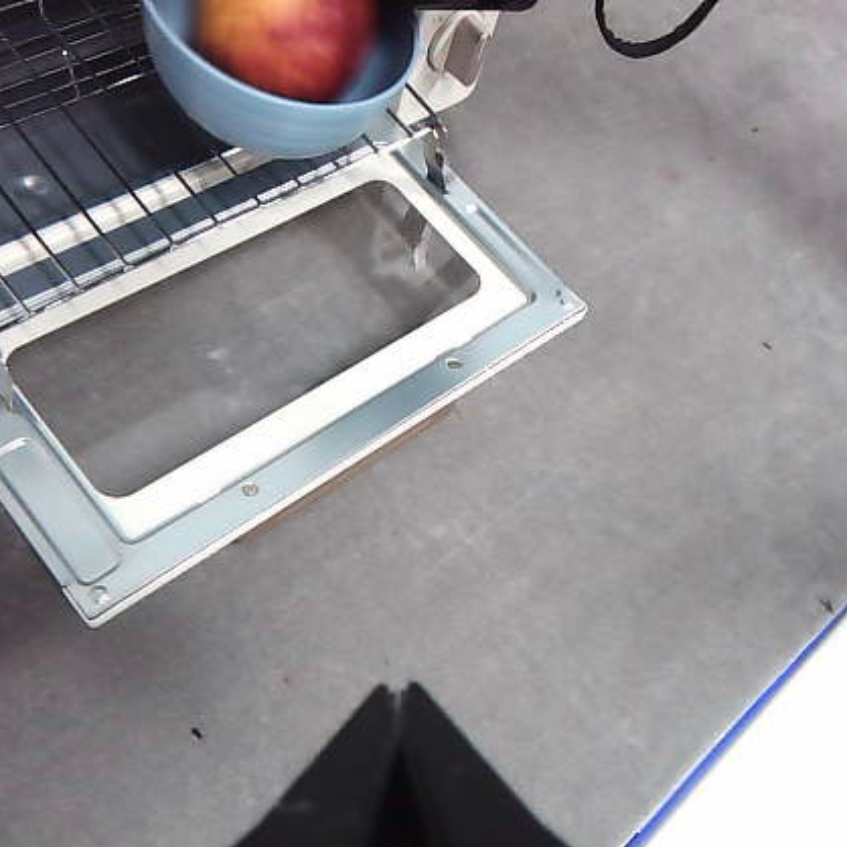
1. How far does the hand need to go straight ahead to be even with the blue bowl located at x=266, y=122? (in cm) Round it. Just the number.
32
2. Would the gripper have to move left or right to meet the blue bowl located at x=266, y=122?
left
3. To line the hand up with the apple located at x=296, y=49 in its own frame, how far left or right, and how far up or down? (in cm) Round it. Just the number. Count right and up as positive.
-5, 11
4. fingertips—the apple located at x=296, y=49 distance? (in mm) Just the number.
363
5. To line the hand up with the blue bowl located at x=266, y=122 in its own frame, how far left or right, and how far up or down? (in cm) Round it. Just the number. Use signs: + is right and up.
-6, 8
